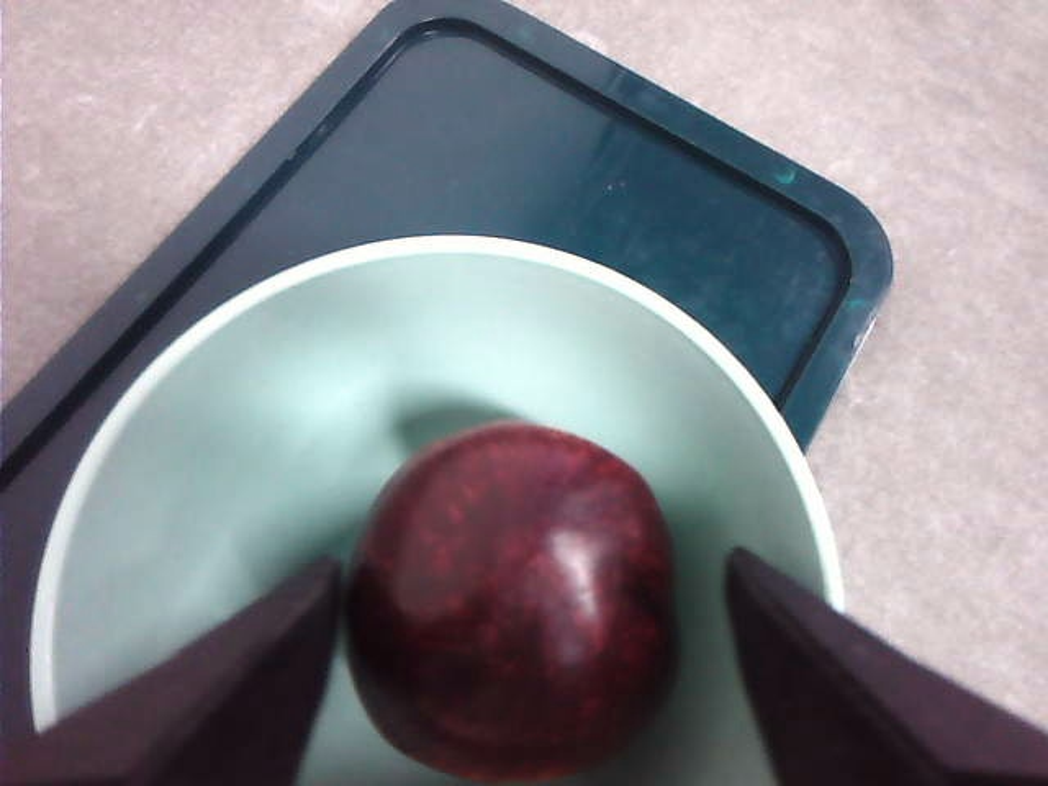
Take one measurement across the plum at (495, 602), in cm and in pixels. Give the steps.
Physical size ≈ 5.1 cm
Edges: (345, 608), (671, 596)
Size in pixels = √((671 - 345)² + (608 - 596)²) = 326 px
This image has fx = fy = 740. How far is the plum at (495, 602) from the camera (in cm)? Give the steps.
Depth = focal length × physical size / size in pixels = 740 × 5.1 / 326 = 11.6 cm
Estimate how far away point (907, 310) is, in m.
0.206
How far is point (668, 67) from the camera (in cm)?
22.9
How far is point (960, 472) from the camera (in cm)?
19.1
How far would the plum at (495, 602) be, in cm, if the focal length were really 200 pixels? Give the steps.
Depth = focal length × physical size / size in pixels = 200 × 5.1 / 326 = 3.1 cm
